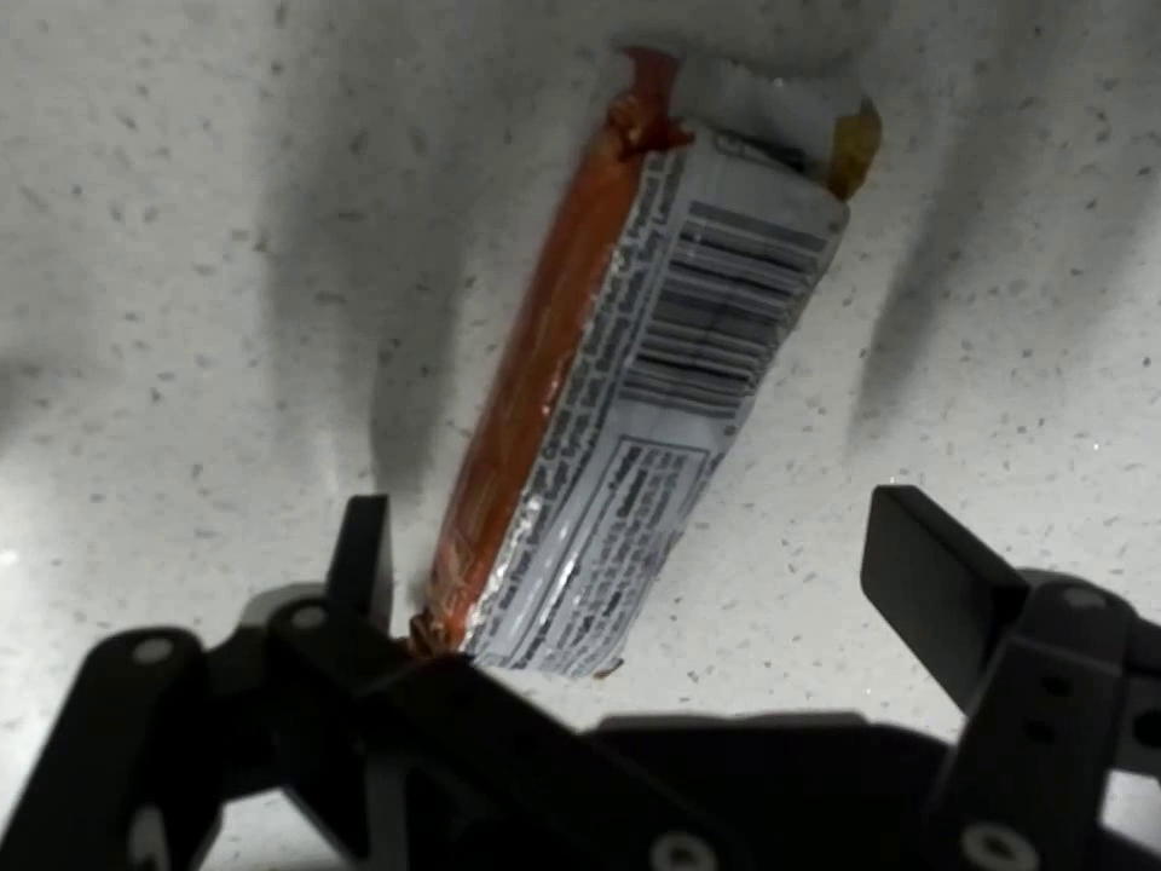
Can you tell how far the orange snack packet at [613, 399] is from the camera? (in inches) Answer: 5.4 inches
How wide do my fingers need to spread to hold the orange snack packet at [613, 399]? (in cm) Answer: 4.2 centimetres
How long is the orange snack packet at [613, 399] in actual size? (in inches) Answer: 4.3 inches
